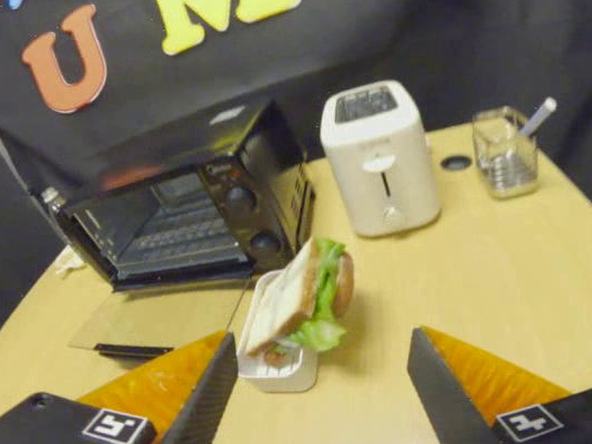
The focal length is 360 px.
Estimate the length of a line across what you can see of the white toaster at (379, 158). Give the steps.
Real size ≈ 12.1 cm
Edge pixels: (332, 170), (427, 147)
Apparent size = √((427 − 332)² + (170 − 147)²) = 98 px
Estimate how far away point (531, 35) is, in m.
0.619
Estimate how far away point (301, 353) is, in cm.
27.7
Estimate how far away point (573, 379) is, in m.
0.196
